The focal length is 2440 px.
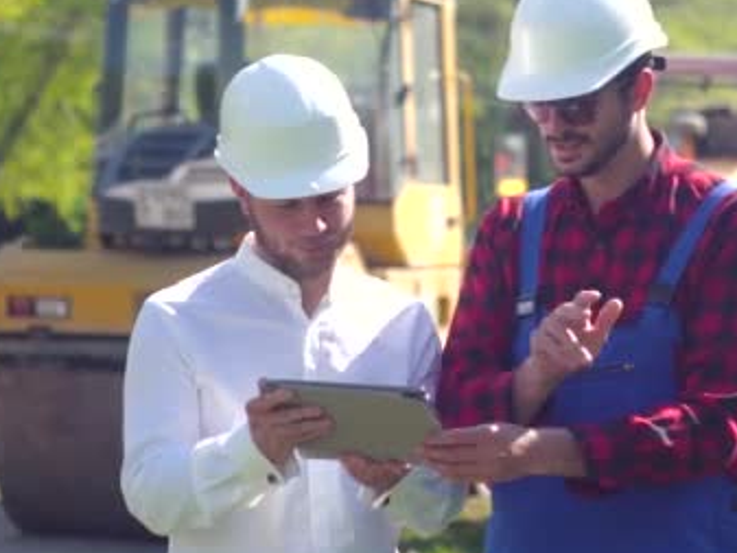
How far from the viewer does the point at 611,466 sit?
12.0 feet

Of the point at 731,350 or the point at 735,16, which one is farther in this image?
the point at 735,16

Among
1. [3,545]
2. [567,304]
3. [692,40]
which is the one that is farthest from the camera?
[692,40]

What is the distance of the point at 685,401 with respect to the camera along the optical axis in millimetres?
3709

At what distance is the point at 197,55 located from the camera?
11705 mm

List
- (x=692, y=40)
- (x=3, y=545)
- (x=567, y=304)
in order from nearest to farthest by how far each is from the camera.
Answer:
(x=567, y=304), (x=3, y=545), (x=692, y=40)

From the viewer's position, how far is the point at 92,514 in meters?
10.9

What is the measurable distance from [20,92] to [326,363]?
44472mm

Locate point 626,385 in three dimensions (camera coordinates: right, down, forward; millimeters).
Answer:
(397, 168, 3753)

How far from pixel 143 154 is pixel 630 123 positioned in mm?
7939

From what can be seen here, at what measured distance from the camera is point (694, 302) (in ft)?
12.3

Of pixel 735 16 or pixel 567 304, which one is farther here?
pixel 735 16

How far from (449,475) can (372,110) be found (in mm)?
7778

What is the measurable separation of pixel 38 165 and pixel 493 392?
1779 inches

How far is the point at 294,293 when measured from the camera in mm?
4027

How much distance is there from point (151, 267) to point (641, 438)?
7.55 m

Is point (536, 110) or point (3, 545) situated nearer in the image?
point (536, 110)

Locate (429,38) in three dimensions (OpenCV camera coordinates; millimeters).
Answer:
(299, -1164, 11923)

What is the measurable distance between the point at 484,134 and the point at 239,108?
36.0m

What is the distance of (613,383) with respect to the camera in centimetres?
376

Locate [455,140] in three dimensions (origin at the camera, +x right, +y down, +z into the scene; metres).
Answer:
(0.43, -0.67, 12.10)

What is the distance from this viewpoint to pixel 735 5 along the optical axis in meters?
51.5

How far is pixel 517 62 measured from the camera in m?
3.92
